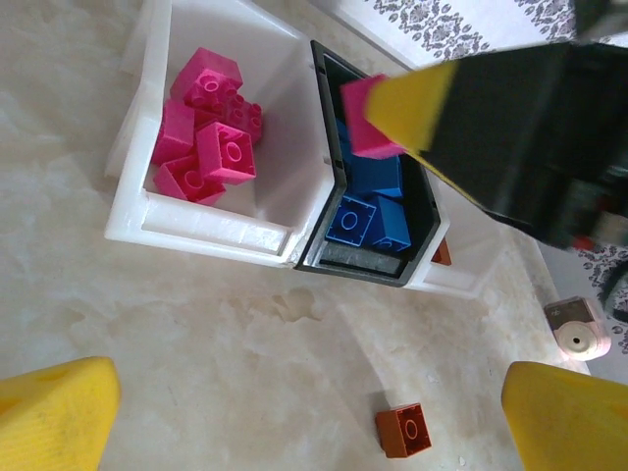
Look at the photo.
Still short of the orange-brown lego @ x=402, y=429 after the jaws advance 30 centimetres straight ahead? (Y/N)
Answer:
N
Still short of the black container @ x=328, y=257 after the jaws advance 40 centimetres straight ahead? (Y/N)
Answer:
N
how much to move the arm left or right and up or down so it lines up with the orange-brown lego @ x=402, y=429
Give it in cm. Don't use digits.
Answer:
Seven centimetres right, eighteen centimetres down
